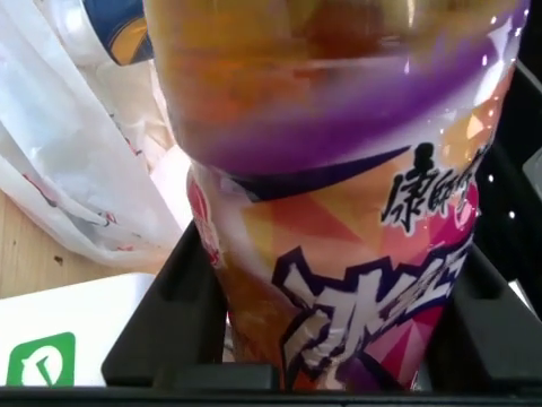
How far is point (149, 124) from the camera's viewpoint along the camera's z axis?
1.165 feet

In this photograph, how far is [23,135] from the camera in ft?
0.47

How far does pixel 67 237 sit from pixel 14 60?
0.07 m

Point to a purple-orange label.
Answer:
(348, 204)

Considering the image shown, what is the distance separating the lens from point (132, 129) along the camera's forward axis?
33.1 cm

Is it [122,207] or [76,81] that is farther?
[122,207]

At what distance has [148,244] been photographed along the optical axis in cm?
21.8

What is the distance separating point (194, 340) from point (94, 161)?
0.13 metres

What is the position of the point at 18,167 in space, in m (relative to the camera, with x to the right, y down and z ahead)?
(-0.094, -0.013, 0.143)

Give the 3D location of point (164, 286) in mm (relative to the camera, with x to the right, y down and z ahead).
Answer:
(-24, 19, 84)

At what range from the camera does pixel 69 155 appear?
0.525 ft

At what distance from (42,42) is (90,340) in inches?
4.32

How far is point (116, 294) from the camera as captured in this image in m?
0.12

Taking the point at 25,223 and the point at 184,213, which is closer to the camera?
the point at 25,223

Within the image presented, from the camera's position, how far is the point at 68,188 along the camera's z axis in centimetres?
16.1

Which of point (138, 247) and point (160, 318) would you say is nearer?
point (160, 318)

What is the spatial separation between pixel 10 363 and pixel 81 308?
0.02 m

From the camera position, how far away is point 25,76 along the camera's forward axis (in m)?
0.14
